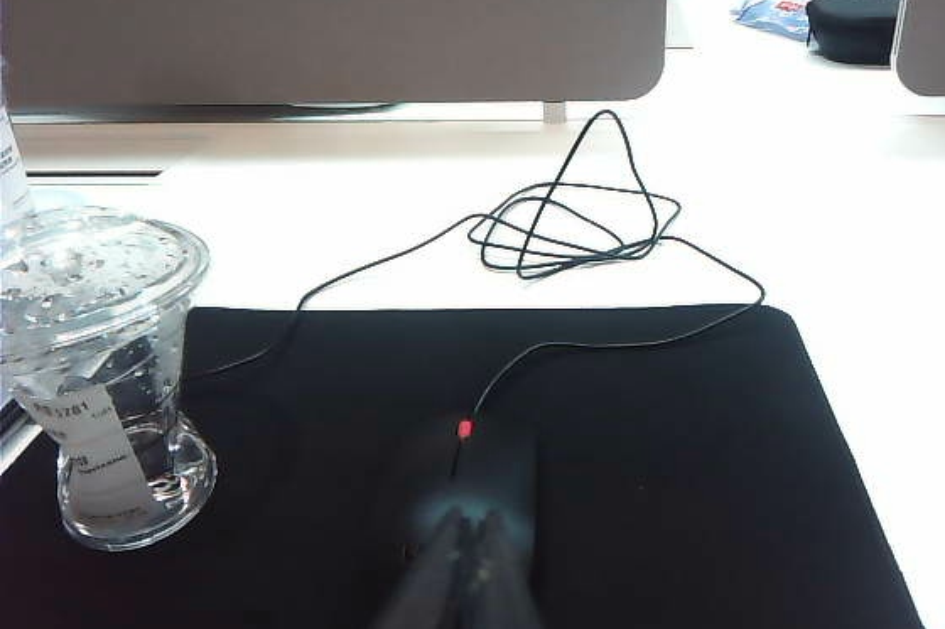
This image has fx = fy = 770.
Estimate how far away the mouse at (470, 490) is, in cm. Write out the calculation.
Actual size ≈ 5.6 cm
Edges: (382, 485), (536, 495)
Size in pixels = √((536 - 382)² + (495 - 485)²) = 154 px
Depth = focal length × actual size / size in pixels = 770 × 5.6 / 154 = 28.0 cm
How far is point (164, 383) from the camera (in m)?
0.275
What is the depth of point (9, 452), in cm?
34.4
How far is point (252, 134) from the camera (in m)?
0.721
